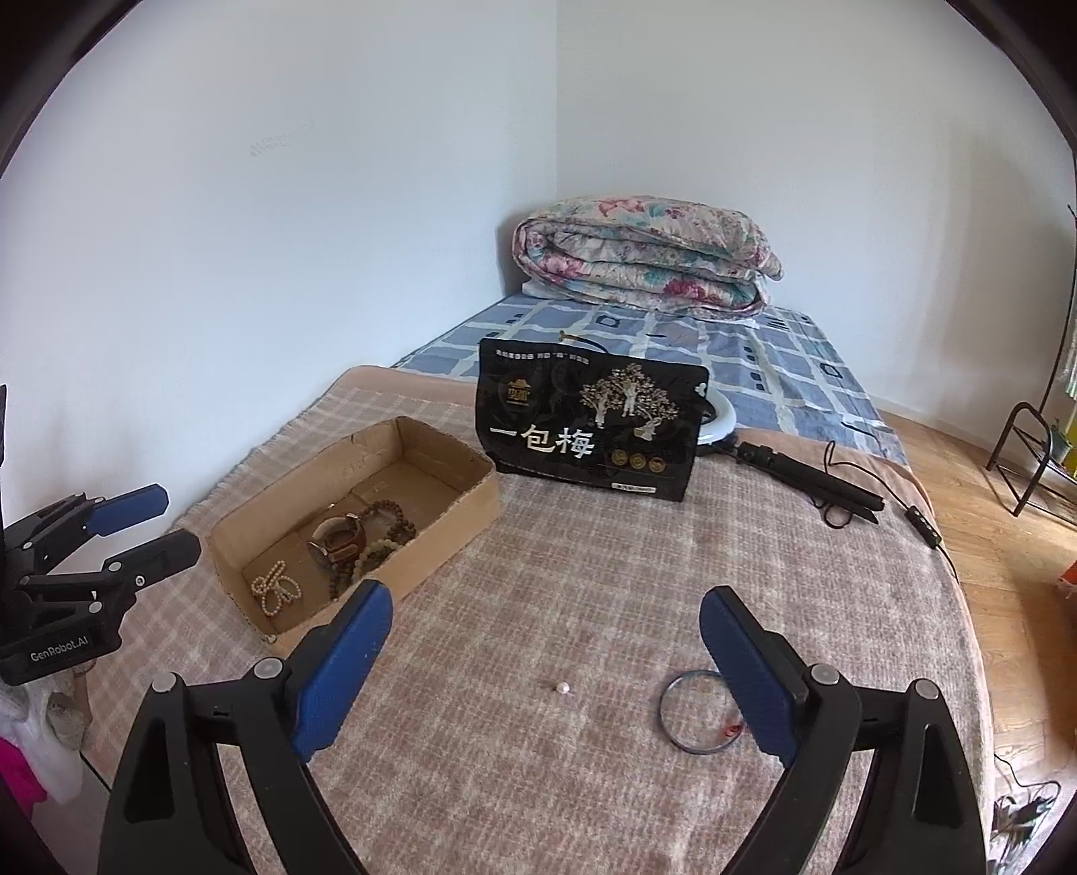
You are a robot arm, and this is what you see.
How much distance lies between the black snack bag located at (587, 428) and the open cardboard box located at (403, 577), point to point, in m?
0.235 m
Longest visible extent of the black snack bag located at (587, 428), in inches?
9.6 in
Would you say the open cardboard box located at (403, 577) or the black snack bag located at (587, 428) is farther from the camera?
the black snack bag
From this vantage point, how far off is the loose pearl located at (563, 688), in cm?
26.8 cm
